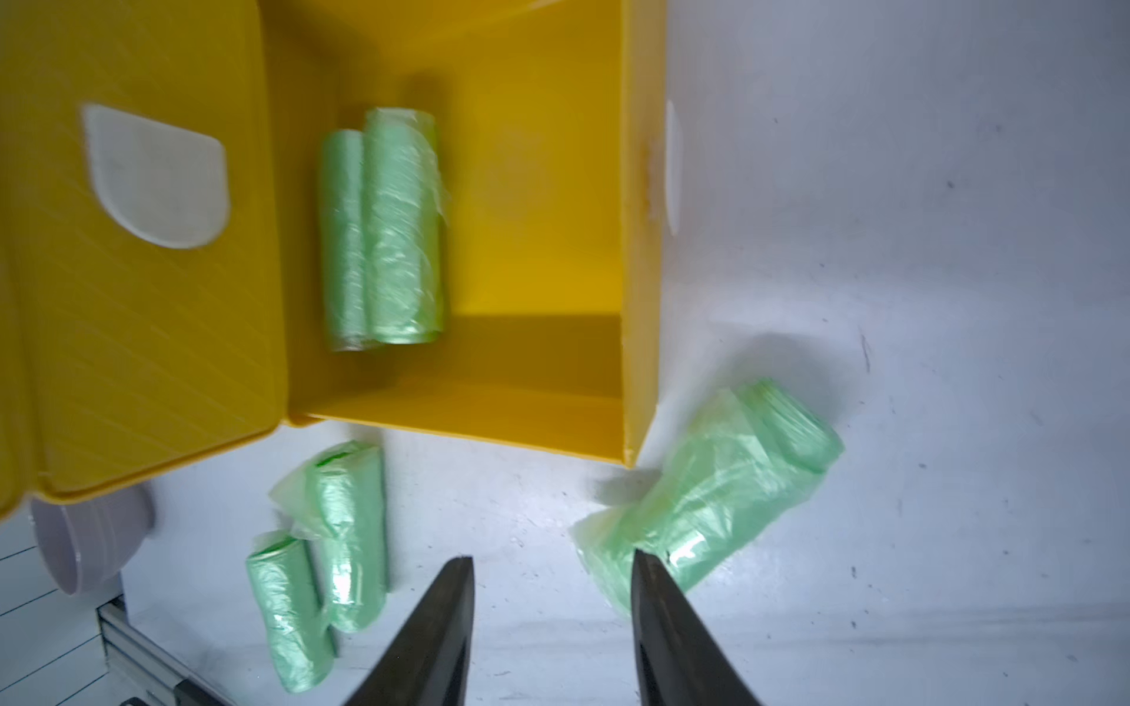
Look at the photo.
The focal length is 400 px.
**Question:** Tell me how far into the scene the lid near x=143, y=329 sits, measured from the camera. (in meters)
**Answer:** ~0.135 m.

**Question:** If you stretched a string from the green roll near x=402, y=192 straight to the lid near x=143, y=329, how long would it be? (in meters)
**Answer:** ~0.110 m.

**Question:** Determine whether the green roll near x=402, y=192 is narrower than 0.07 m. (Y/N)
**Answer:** Y.

